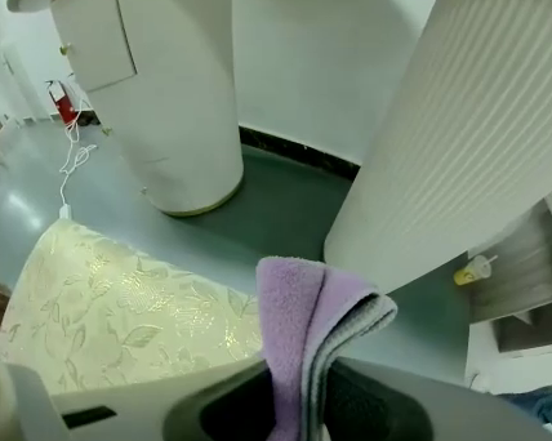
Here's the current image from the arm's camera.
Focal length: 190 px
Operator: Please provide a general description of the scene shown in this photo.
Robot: The photo shows an indoor space with a smooth greenish-grey floor, white walls and large pale column-like structures. In the foreground, a dark gripper holds a folded cloth beside a surface covered with a cream floral fabric. A white cable and a red object are visible on the left, and a yellow cup with a straw is on the right.
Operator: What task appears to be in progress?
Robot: The gripper appears to be picking up or moving a folded cloth.
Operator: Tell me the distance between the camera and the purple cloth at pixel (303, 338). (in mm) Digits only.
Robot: 74
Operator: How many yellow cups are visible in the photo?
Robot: One yellow cup.
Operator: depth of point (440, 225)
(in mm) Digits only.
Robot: 234
